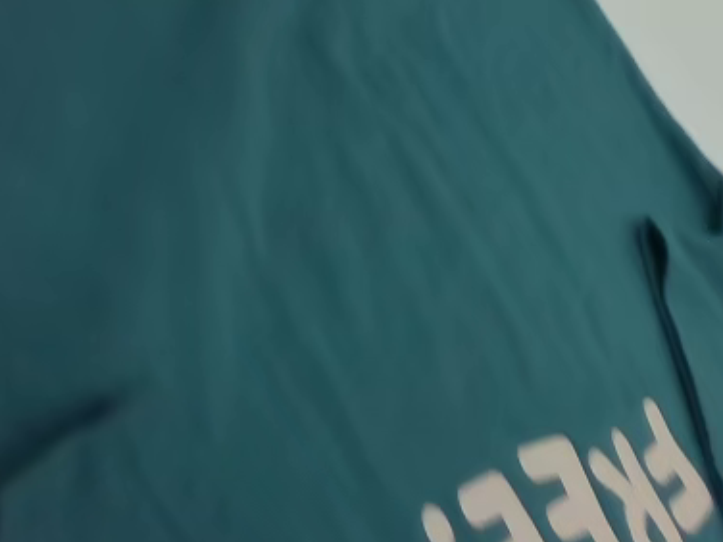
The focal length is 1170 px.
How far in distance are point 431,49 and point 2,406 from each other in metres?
0.286

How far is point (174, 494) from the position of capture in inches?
10.80

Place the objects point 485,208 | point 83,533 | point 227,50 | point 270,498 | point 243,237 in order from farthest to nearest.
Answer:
point 485,208 → point 227,50 → point 243,237 → point 270,498 → point 83,533

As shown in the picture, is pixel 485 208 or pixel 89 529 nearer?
pixel 89 529

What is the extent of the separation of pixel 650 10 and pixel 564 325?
34.2cm

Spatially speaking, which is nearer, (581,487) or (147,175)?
(147,175)

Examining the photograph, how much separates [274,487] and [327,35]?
0.200 meters

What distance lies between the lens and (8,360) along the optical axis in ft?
0.856

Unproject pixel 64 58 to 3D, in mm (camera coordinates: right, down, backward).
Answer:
(-83, -59, -330)

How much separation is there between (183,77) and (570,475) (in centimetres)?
18.4

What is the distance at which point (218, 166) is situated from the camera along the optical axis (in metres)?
0.356

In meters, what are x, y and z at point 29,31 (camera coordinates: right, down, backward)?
(-0.091, -0.066, -0.326)

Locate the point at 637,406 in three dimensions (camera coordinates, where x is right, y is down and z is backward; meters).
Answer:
(0.107, 0.053, -0.453)

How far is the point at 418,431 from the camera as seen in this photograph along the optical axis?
35.4cm

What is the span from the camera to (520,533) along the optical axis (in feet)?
1.188

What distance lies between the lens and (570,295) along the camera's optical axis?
1.518 ft

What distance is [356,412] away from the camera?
0.338 meters

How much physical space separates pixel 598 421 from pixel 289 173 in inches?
5.85

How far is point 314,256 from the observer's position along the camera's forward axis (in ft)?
1.194

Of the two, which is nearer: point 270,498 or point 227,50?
point 270,498

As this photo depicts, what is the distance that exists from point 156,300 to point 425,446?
98 millimetres

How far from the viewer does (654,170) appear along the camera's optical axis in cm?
56.5

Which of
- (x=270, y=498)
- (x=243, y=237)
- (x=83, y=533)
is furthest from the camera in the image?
(x=243, y=237)
